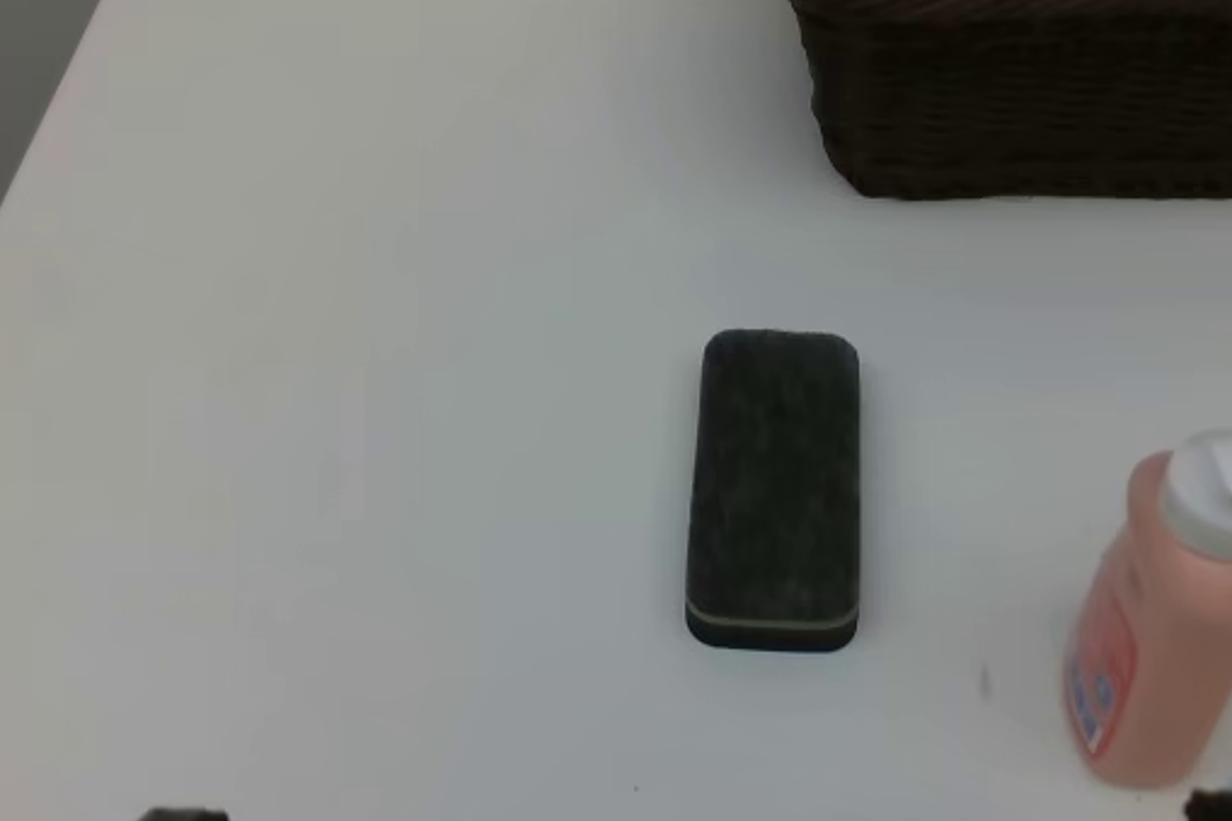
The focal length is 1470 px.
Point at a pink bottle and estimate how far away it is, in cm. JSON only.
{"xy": [1163, 628], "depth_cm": 29.2}
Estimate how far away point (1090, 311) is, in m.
0.43
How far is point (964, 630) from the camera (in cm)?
36.5
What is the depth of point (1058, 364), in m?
0.41
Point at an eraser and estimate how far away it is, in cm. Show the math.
Location: (780, 487)
Edge pixels: (693, 490), (860, 490)
Apparent span = 860 - 693 = 167 px
Physical span ≈ 4.3 cm
Depth = focal length * physical span / apparent span = 1470 * 4.3 / 167 = 37.9 cm
